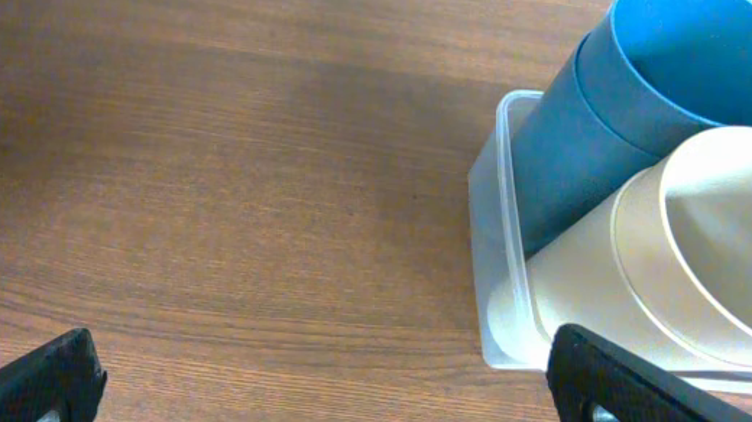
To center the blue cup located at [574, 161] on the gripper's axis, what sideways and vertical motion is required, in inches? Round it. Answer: right 5 inches and down 1 inch
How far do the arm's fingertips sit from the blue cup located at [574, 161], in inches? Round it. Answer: 9 inches
